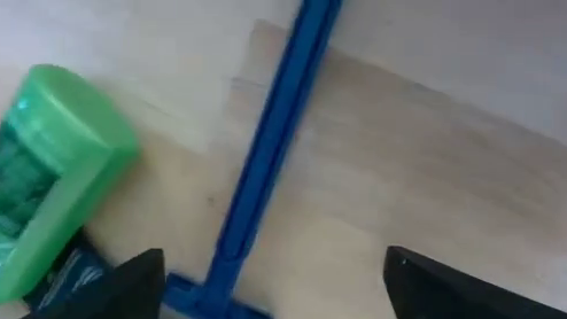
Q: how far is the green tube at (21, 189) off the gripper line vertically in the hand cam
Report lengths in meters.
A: 0.022 m up
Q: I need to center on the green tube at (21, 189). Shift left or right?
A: left
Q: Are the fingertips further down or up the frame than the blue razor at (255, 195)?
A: down
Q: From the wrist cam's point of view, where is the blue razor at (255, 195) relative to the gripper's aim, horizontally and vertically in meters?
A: 0.008 m left and 0.021 m up
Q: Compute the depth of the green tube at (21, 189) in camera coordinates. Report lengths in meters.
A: approx. 0.108 m
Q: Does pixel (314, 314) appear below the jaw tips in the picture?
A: yes
